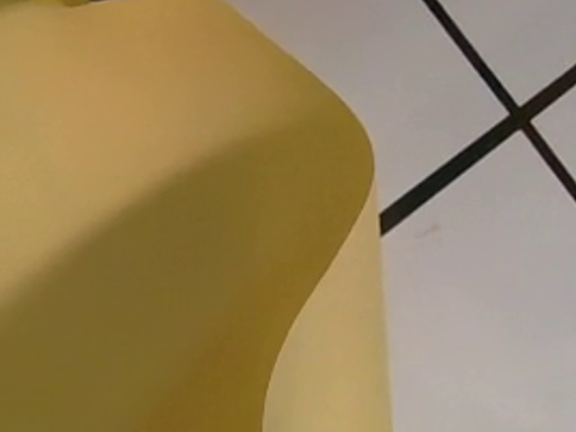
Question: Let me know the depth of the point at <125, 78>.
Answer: The depth is 16.0 centimeters.

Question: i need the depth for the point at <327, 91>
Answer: Somewhere near 17.6 centimeters.

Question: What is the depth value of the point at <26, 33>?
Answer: Depth: 15.5 centimeters.

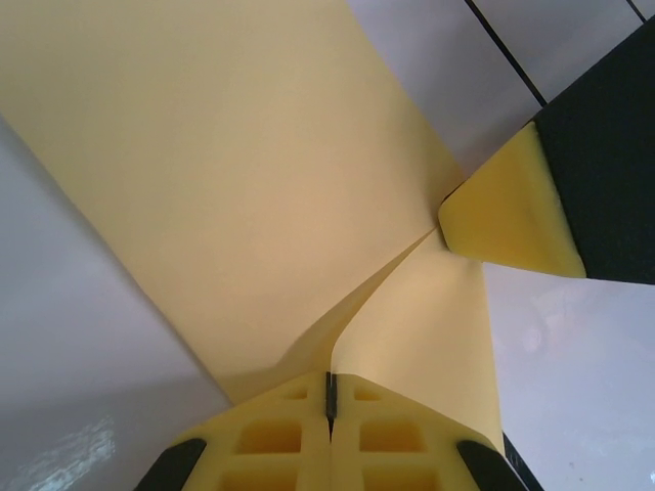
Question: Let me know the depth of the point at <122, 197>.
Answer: The depth is 9.4 centimeters.

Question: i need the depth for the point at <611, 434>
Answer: Somewhere near 12.2 centimeters.

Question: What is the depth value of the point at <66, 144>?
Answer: Depth: 9.4 centimeters.

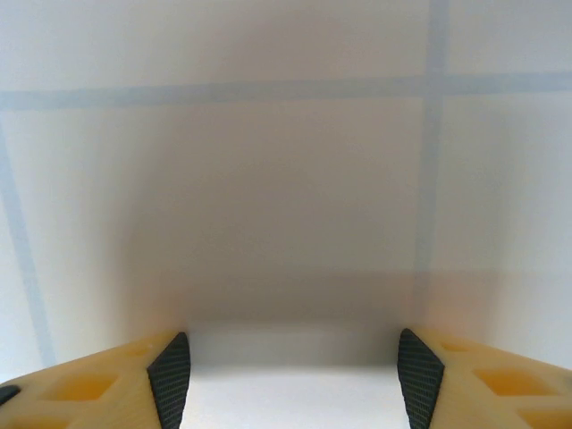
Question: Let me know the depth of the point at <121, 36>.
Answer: The depth is 7.4 centimeters.

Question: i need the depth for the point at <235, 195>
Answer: Somewhere near 8.3 centimeters.

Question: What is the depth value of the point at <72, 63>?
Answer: Depth: 7.6 centimeters.

